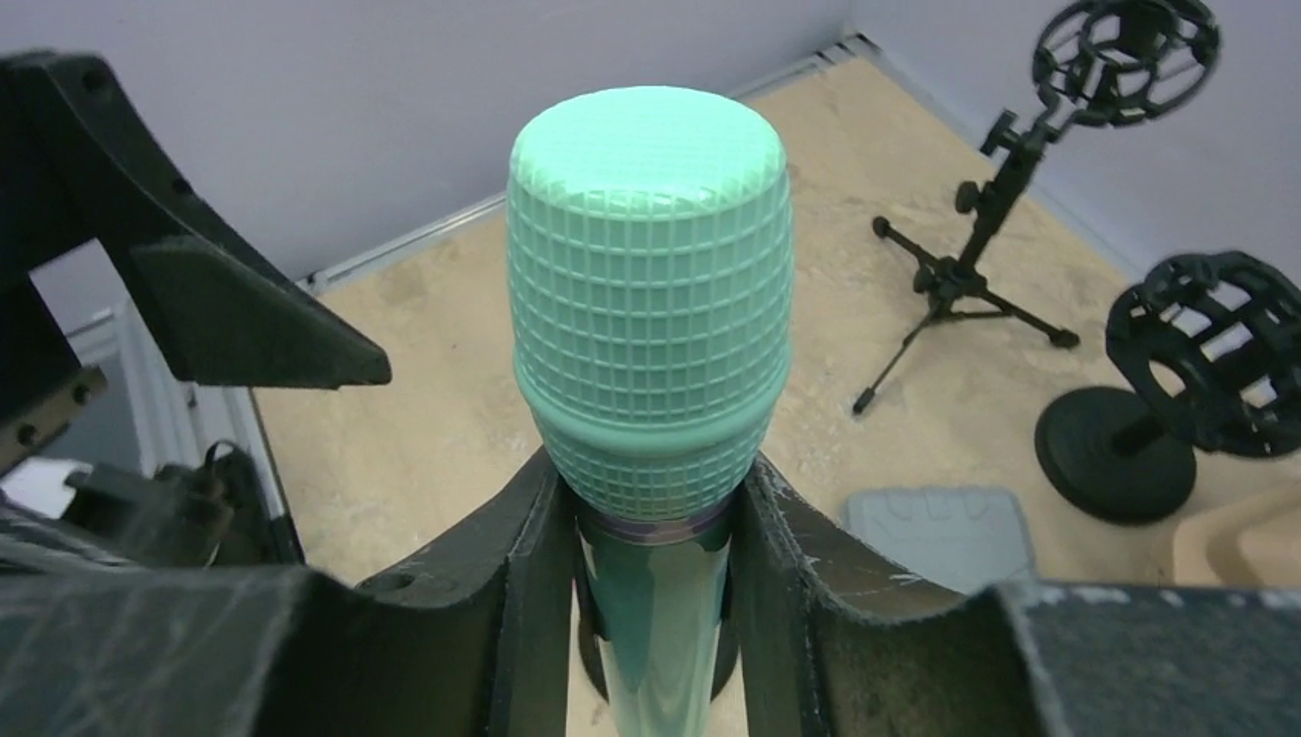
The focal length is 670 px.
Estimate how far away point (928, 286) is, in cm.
51.8
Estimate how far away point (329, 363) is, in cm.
21.6
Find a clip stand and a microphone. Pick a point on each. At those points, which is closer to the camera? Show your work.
Clip stand: at (1117, 46), depth ≈ 41.2 cm
Microphone: at (648, 191), depth ≈ 8.1 cm
Compare the depths: 8.1 < 41.2
Closer to the camera: microphone
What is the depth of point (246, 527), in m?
0.493
